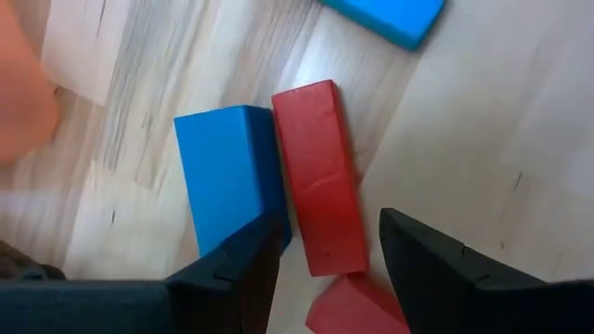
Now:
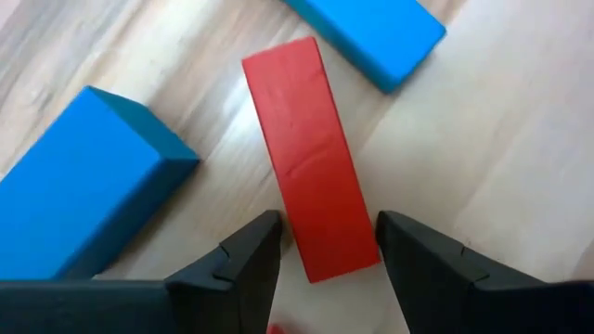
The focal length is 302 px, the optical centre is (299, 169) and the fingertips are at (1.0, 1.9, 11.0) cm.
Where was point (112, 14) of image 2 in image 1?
[177, 45]
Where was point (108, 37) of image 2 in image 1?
[178, 64]
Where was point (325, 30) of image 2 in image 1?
[345, 9]
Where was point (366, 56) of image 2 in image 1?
[384, 25]
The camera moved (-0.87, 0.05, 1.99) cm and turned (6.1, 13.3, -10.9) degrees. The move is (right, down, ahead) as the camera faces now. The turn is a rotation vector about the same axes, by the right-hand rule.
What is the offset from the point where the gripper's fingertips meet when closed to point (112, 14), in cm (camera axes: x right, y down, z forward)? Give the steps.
Same point in image 1: (177, 45)
Lens distortion: small
Corrected for the turn = (177, 45) rotated by (-6.1, -13.3, 10.9) degrees = (120, 40)
Disparity in y = 40 − 14 = 26 px
Pixels from centre = 40 − 169 = -129 px
Depth = (focal length × move down − pixels from centre × move ahead) / disparity = (302 × 0.05 − (-129) × 1.99) / 26 = (15.1 − (-256.71)) / 26 = 271.81 / 26 = 10.5 cm
Right of the camera = (x − centre x) × depth / focal length = (112 − 299) × 10.5 / 302 = -6.5 cm
Down from the camera = (y − centre y) × depth / focal length = (14 − 169) × 10.5 / 302 = -5.4 cm
From the fingertips = (right, down, depth) − fingertips = (-6.5, -5.4, 10.5) − (1.0, 1.9, 11.0) = (-7.5, -7.3, -0.5) cm
If I closed now, would that point be between the fingertips? no
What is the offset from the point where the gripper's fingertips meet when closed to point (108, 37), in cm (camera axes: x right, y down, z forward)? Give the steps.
Same point in image 1: (178, 64)
Lens distortion: small
Corrected for the turn = (178, 64) rotated by (-6.1, -13.3, 10.9) degrees = (116, 59)
Disparity in y = 59 − 37 = 22 px
Pixels from centre = 59 − 169 = -110 px
Depth = (focal length × move down − pixels from centre × move ahead) / disparity = (302 × 0.05 − (-110) × 1.99) / 22 = (15.1 − (-218.9)) / 22 = 234 / 22 = 10.6 cm
Right of the camera = (x − centre x) × depth / focal length = (108 − 299) × 10.6 / 302 = -6.7 cm
Down from the camera = (y − centre y) × depth / focal length = (37 − 169) × 10.6 / 302 = -4.6 cm
From the fingertips = (right, down, depth) − fingertips = (-6.7, -4.6, 10.6) − (1.0, 1.9, 11.0) = (-7.7, -6.5, -0.4) cm
If I closed now, would that point be between the fingertips? no
